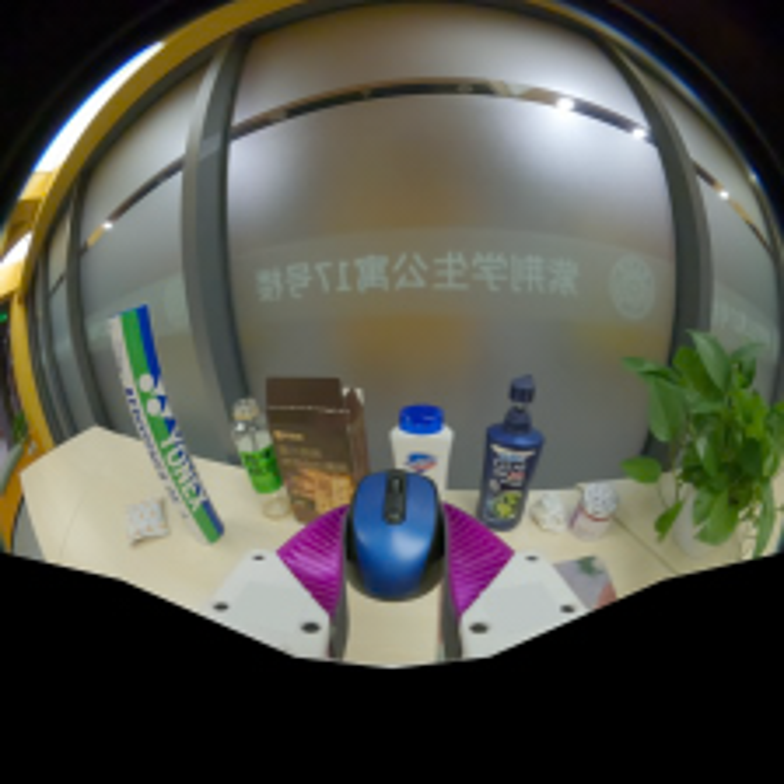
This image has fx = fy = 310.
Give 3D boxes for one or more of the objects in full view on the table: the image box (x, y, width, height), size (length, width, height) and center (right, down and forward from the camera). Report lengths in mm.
1. small white jar: [570, 483, 46, 56], [69, 60, 68], [313, 194, 376] mm
2. white crumpled object: [532, 494, 35, 38], [55, 51, 35], [254, 197, 417] mm

